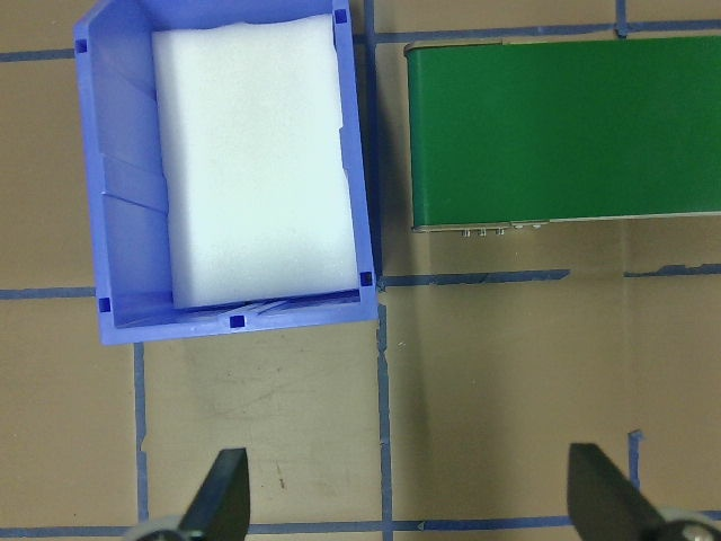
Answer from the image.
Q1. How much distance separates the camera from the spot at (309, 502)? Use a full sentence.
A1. The spot at (309, 502) lies at roughly 20.1 inches from the camera.

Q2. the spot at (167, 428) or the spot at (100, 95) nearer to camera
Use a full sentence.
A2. Of the spot at (100, 95) and the spot at (167, 428), the one nearer the lens is the spot at (100, 95).

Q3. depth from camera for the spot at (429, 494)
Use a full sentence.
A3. The spot at (429, 494) lies at roughly 19.9 inches from the camera.

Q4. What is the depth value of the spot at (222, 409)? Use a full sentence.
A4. Relative to the camera, the spot at (222, 409) sits at a depth of 20.2 inches.

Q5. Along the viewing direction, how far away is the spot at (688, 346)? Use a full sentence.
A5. In camera coordinates, the spot at (688, 346) has a depth of 19.6 inches.

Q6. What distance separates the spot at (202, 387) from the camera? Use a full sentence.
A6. The distance between the camera and the spot at (202, 387) comes out to 20.3 inches.

